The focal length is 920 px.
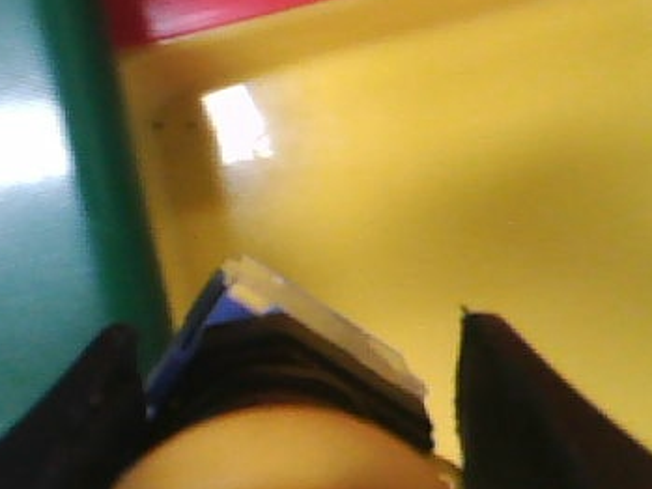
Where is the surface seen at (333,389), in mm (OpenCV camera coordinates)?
(1, 16, 106)

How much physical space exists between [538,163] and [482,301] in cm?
4.1

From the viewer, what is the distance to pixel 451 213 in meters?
0.257

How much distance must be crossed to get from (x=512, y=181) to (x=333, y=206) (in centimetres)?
5.0

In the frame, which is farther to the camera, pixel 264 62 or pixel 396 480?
pixel 264 62

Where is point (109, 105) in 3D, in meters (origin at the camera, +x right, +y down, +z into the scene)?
(-0.046, -0.029, 0.193)

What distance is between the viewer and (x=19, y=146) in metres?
0.188

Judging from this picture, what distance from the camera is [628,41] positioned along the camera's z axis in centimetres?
24.8

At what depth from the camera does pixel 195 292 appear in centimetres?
25.9

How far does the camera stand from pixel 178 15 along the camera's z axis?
0.216 meters

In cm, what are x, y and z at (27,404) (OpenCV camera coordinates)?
(-6.3, 3.3, 19.7)

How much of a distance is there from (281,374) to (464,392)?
0.024 metres

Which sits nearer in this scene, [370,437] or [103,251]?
[370,437]

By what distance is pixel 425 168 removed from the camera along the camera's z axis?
255mm

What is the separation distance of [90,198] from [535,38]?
129mm

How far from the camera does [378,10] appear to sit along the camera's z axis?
0.227m

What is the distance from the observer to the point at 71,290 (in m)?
0.193

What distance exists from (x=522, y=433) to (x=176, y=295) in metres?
0.169

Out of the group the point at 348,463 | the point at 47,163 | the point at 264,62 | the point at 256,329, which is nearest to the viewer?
the point at 348,463

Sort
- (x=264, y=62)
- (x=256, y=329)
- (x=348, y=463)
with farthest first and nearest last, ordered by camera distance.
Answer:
(x=264, y=62), (x=256, y=329), (x=348, y=463)

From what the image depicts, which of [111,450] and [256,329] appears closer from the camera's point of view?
[111,450]

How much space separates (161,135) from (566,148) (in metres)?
0.111

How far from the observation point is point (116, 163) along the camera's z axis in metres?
0.194
